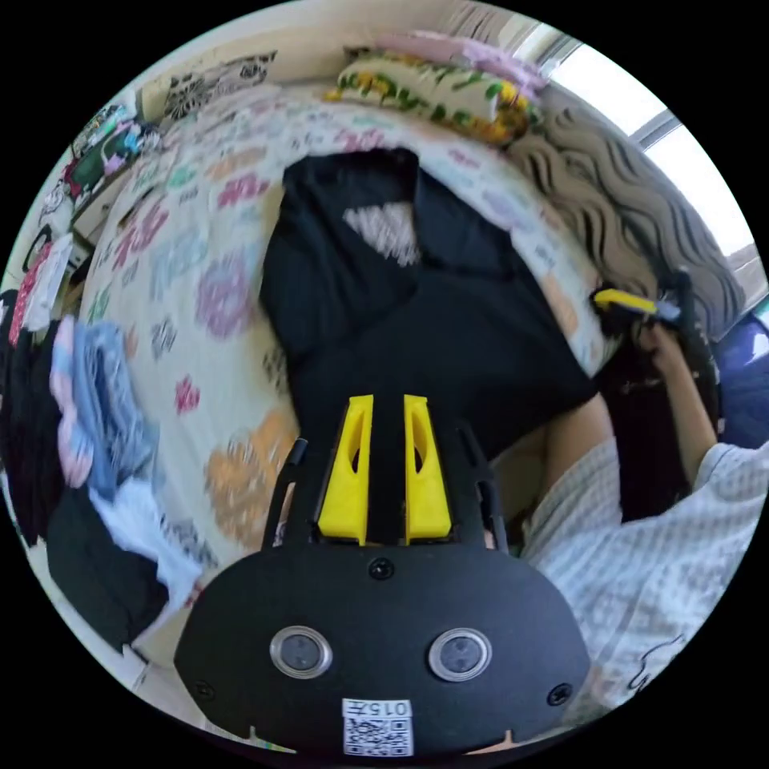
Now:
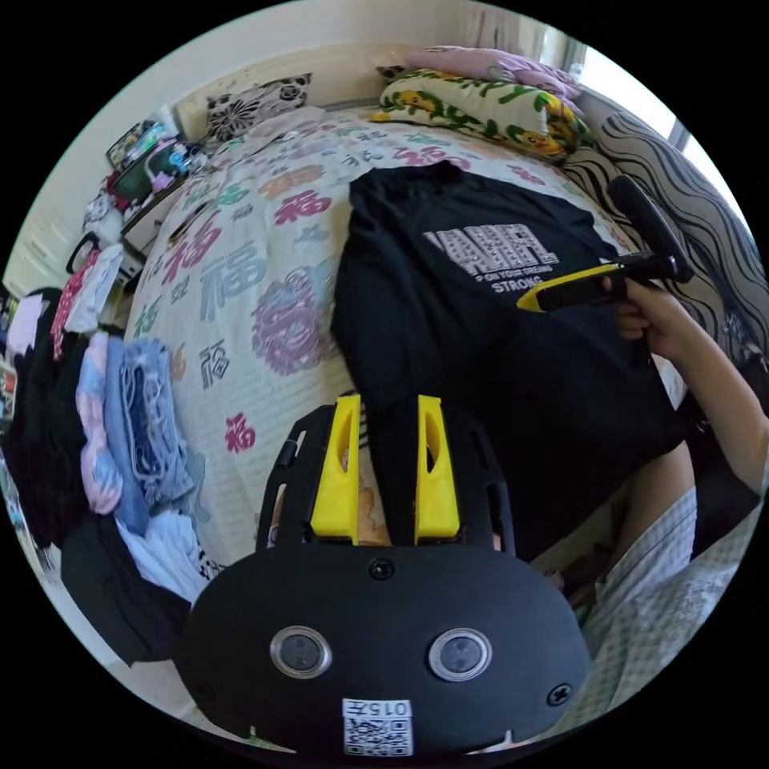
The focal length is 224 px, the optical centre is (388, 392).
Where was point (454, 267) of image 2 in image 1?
[365, 246]
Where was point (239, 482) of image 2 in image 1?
[189, 441]
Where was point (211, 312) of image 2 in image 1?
[160, 293]
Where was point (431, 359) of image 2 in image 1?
[340, 320]
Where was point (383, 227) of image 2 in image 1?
[308, 211]
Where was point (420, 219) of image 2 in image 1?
[342, 200]
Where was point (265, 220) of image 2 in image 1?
[209, 203]
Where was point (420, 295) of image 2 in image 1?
[334, 269]
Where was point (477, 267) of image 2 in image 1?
[386, 246]
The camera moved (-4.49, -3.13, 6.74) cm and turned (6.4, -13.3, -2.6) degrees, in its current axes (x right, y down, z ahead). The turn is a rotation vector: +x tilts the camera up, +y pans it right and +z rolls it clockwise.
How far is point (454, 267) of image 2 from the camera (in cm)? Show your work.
In image 1: (365, 246)
Lens distortion: too large to triangulate
Depth by eye ≈ 31.1 cm
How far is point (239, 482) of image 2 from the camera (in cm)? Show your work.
In image 1: (189, 441)
Lens distortion: too large to triangulate
Depth by eye ≈ 25.7 cm
